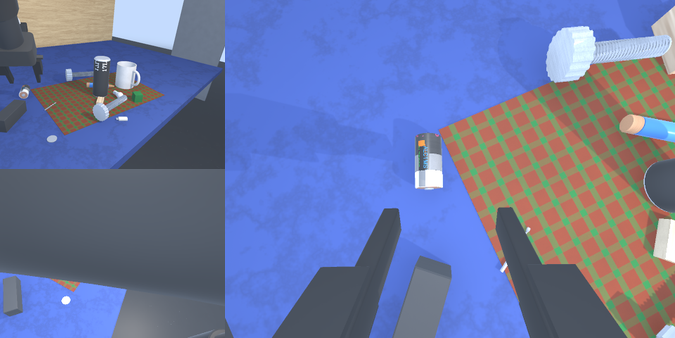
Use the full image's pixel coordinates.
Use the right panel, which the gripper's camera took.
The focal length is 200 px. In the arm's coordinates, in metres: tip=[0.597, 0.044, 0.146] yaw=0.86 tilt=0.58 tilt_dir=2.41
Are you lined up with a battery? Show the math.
Battery: at (428, 161)
Going straight down, the gripper lands at: (447, 213)
Offset right in the picture ≈ -0.017 m
Offset up in the picture ≈ 0.046 m
Picture right, in the arm's axes = (cos(yaw), sin(yaw)) = (cos(0.86), sin(0.86)) = (0.652, 0.758)
Picture up, in the arm's axes = (-sin(yaw), cos(yaw)) = (-0.758, 0.652)
Move = offset right × picture right + offset up × picture up = -0.017 × (0.652, 0.758) + 0.046 × (-0.758, 0.652) = (-0.046, 0.017) m
New position = tip + move = (0.597, 0.044) + (-0.046, 0.017) = (0.551, 0.061) m
Length of the move = √((-0.046)² + 0.017²) = 0.049 m
Lined up (within 0.02 m)? 0.049 ≥ 0.02, so no
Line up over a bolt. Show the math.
Bolt: at (581, 48)
Going straight down, the gripper lands at: (447, 213)
Offset right in the picture ≈ 0.120 m
Offset up in the picture ≈ 0.146 m
Picture right, in the arm's axes = (cos(yaw), sin(yaw)) = (cos(0.86), sin(0.86)) = (0.652, 0.758)
Picture up, in the arm's axes = (-sin(yaw), cos(yaw)) = (-0.758, 0.652)
Move = offset right × picture right + offset up × picture up = 0.120 × (0.652, 0.758) + 0.146 × (-0.758, 0.652) = (-0.032, 0.186) m
New position = tip + move = (0.597, 0.044) + (-0.032, 0.186) = (0.565, 0.230) m
Length of the move = √((-0.032)² + 0.186²) = 0.189 m
Lined up before the move (within 0.02 m)? 0.189 ≥ 0.02, so no
